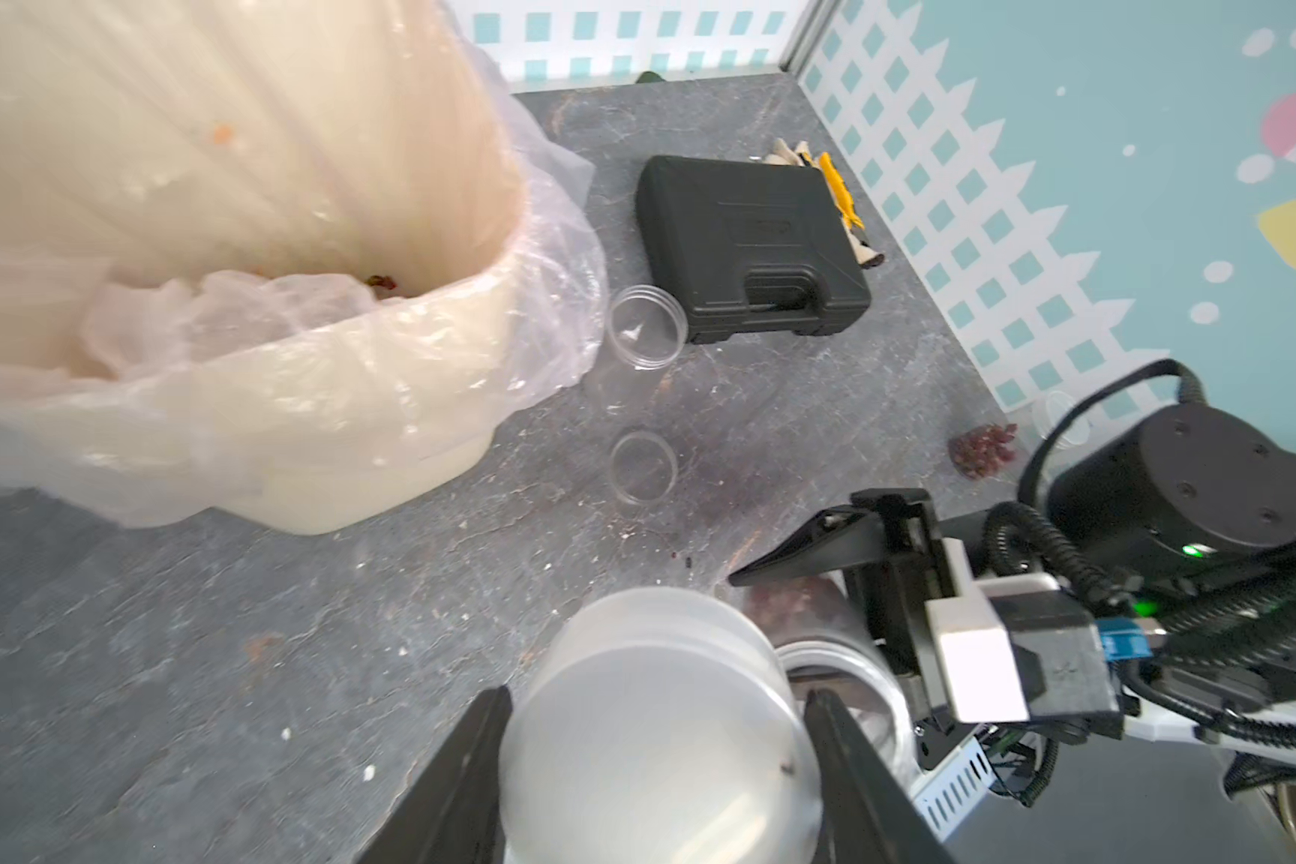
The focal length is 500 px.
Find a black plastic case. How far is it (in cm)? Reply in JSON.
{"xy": [748, 251], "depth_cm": 52.4}
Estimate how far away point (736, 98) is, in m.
0.712
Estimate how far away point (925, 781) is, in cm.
45.6
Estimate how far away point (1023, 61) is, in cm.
56.4
